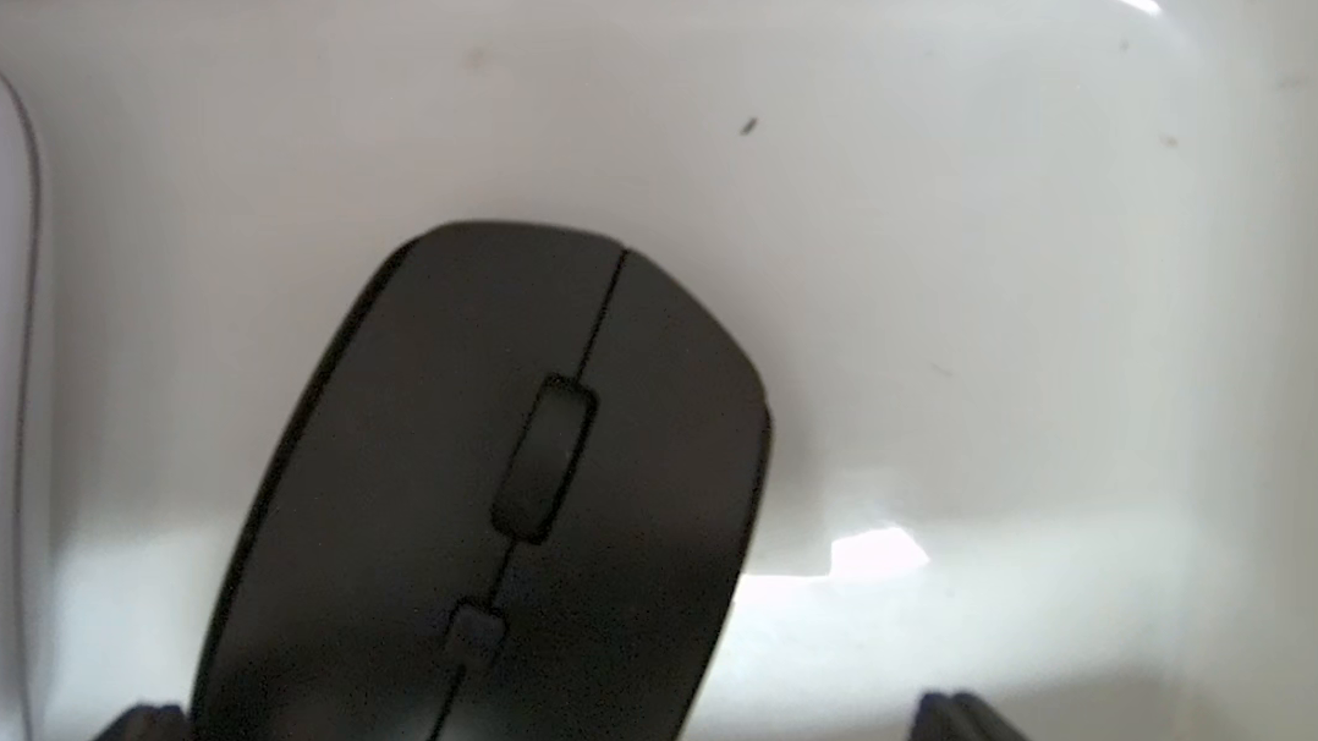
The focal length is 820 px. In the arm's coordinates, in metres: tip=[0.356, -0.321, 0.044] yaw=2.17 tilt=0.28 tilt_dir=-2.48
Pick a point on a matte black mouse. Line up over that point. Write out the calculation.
Matte black mouse: at (485, 567)
Spot straight below the gripper: (551, 726)
Gap right in the image ≈ -0.008 m
Gap up in the image ≈ 0.017 m
Image right, in the arm's axes = (cos(yaw), sin(yaw)) = (cos(2.17), sin(2.17)) = (-0.564, 0.826)
Image up, in the arm's axes = (-sin(yaw), cos(yaw)) = (-0.826, -0.564)
Move = gap right · image right + gap up · image up = -0.008 · (-0.564, 0.826) + 0.017 · (-0.826, -0.564) = (-0.010, -0.016) m
Goal = tip + move = (0.356, -0.321) + (-0.010, -0.016) = (0.346, -0.337) m
Length of the move = √((-0.010)² + (-0.016)²) = 0.019 m
Lined up before moving (within 0.02 m)? 0.019 < 0.02, so yes
